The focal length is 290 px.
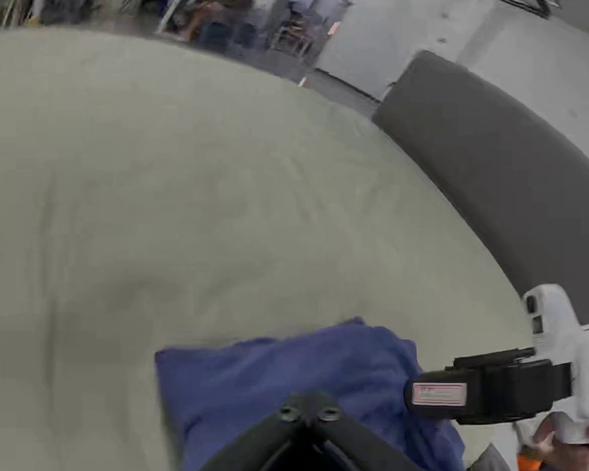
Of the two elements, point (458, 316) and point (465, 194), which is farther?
point (465, 194)

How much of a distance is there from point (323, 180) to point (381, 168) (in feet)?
1.14

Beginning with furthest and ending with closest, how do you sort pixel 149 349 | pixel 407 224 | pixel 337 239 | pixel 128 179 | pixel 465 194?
1. pixel 465 194
2. pixel 407 224
3. pixel 337 239
4. pixel 128 179
5. pixel 149 349

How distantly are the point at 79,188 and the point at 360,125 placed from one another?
3.620 ft

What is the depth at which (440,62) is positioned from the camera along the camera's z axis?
110.4 centimetres

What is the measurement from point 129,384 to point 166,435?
4.6 cm

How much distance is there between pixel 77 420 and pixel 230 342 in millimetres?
141

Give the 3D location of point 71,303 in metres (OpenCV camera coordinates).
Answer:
(-0.182, 0.049, 0.184)

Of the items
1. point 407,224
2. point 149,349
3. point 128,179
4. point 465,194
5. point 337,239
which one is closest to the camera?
point 149,349

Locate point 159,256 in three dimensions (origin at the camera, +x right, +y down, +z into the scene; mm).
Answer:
(-132, 18, 261)

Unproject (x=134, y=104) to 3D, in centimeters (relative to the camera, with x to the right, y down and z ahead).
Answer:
(-30.2, -25.5, 46.1)

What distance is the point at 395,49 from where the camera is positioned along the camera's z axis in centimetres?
650.2

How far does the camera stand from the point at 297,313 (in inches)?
11.45

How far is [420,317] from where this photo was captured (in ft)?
1.28

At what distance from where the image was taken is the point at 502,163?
33.35 inches

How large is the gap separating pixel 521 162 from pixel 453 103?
0.42 m

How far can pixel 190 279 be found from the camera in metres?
0.26

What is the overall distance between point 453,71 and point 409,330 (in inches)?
49.05

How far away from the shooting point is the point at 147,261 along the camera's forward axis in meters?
0.25

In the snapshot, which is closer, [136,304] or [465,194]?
[136,304]

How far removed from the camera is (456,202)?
1007mm

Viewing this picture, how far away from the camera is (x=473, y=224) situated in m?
0.93

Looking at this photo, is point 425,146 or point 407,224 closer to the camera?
point 407,224
